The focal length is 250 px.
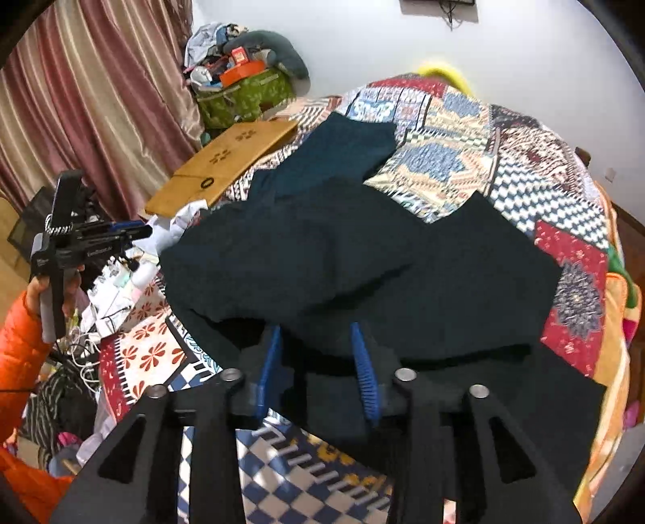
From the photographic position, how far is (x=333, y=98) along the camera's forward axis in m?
0.867

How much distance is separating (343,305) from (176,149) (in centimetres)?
172.9

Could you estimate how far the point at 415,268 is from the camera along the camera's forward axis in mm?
200

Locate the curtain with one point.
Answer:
(101, 101)

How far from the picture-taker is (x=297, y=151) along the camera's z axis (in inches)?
20.13

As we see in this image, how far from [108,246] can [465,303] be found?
0.353 metres

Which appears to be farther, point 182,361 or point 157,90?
point 157,90

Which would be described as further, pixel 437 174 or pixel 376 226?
pixel 437 174

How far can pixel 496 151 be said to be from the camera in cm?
36.7

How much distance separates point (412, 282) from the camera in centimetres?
19.3

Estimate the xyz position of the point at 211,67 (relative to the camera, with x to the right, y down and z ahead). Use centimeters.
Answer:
(-73.3, -143.2, 123.6)

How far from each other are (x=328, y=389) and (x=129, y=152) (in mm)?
1706

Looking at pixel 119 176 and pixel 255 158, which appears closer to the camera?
pixel 255 158

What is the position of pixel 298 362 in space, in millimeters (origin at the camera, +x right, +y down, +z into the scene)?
(-11, 66, 167)

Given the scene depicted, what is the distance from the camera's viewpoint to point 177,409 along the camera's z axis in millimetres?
60

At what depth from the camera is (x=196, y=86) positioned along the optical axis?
1.261 meters

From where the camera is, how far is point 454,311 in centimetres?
17.1

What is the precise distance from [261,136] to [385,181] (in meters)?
0.597
